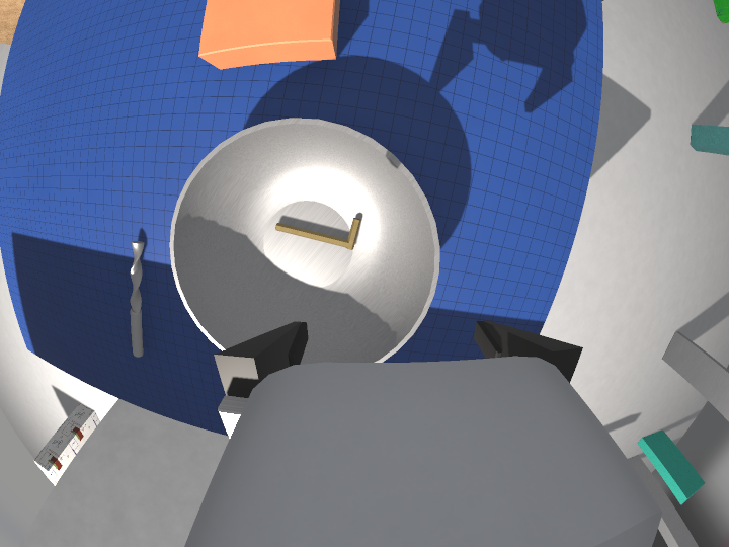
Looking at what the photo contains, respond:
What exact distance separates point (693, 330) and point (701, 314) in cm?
13.2

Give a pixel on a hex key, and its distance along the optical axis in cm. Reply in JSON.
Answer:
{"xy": [324, 237], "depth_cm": 19.8}

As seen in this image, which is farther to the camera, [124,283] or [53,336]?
[53,336]

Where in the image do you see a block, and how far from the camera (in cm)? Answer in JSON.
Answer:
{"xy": [268, 31], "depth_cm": 12.8}

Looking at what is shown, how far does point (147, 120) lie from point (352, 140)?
0.172 metres

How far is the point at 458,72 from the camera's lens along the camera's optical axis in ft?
0.554

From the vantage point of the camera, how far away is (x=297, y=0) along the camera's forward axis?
0.397ft

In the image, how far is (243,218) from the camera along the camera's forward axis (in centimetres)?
19.4

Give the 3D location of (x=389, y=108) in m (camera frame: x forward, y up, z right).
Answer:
(0.179, 0.109, 0.016)

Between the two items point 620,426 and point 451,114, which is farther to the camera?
point 620,426

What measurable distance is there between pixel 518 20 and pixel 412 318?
0.239 metres

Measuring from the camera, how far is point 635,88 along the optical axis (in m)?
0.719

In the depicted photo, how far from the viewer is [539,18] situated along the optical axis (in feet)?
0.484

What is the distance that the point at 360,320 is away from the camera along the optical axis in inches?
8.30

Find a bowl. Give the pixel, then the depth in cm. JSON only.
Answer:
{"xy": [296, 272], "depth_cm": 21.3}

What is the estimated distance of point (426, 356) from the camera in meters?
0.246

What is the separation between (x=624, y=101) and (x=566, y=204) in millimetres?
1219

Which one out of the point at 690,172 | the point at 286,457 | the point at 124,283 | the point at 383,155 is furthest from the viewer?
the point at 690,172

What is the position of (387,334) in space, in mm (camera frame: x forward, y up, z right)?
(194, -40, 15)

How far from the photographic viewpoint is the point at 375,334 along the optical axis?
0.201m
